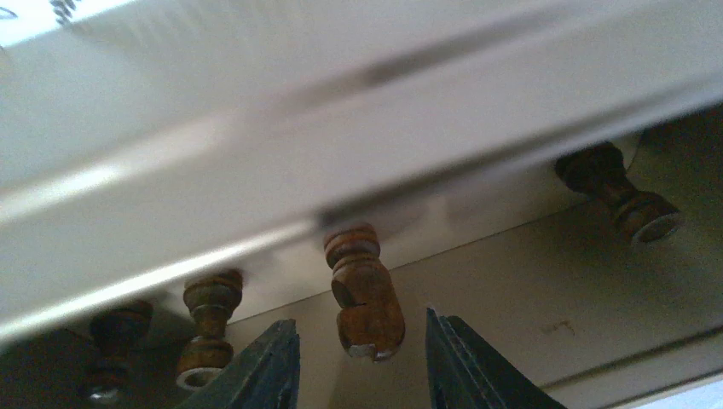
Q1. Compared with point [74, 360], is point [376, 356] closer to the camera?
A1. Yes.

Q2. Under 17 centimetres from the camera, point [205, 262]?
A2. Yes.

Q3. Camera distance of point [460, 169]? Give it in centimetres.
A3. 10.4 centimetres.

